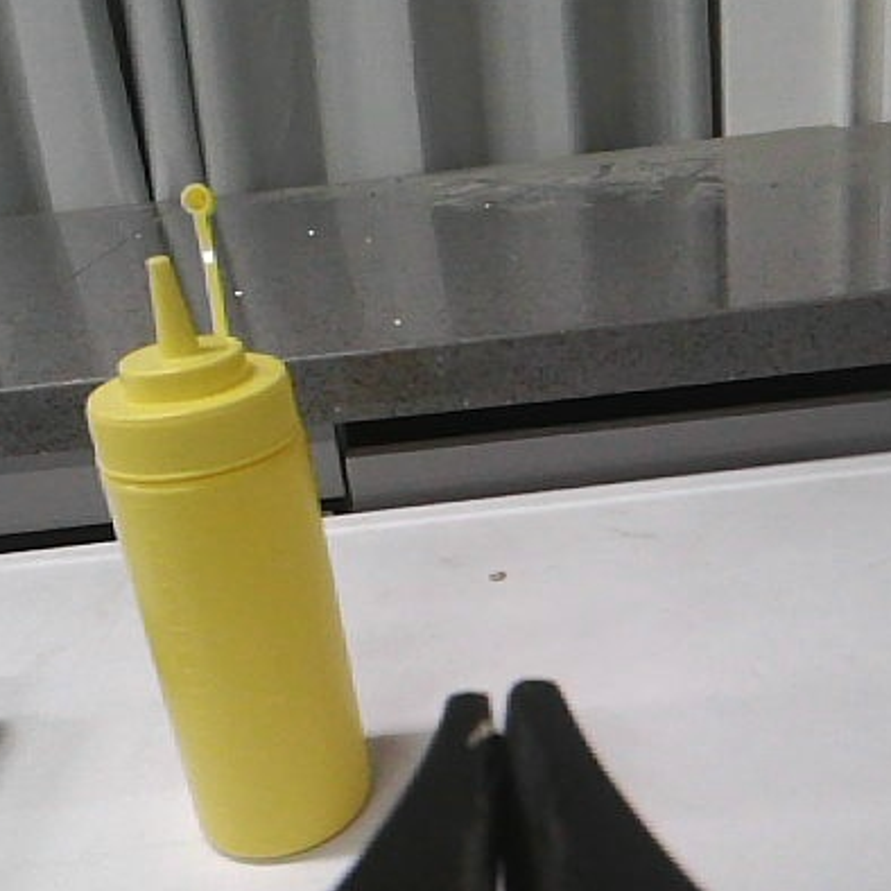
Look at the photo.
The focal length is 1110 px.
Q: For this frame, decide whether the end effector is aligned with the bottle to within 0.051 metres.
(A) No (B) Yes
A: (A) No
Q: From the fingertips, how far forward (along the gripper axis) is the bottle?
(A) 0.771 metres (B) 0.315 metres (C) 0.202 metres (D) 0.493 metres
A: (C) 0.202 metres
